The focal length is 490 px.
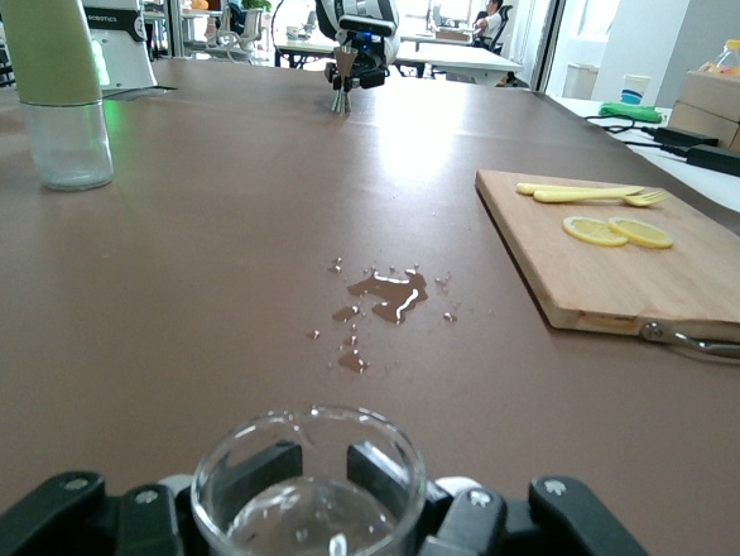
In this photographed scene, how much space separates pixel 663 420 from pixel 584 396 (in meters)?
0.041

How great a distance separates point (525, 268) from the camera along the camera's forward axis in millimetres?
392

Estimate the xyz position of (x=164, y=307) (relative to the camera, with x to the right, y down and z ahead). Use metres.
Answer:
(-0.135, 0.019, 0.320)

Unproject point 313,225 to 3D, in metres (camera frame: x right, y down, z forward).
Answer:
(-0.053, -0.049, 0.460)

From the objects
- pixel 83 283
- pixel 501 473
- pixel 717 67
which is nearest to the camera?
pixel 501 473

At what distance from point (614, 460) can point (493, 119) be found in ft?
2.968

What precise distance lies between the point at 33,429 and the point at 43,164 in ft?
1.132

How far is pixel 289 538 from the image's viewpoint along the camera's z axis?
119 mm

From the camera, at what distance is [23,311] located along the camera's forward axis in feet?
0.990

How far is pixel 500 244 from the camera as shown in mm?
457

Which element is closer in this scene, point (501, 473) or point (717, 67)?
point (501, 473)

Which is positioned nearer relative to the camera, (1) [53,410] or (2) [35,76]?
(1) [53,410]

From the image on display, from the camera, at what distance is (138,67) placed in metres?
0.941

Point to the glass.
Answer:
(308,484)

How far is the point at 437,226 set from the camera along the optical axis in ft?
1.583

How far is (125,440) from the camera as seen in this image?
0.730 feet

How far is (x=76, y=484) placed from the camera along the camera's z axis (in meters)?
0.100

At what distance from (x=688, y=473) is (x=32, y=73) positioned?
1.869 ft
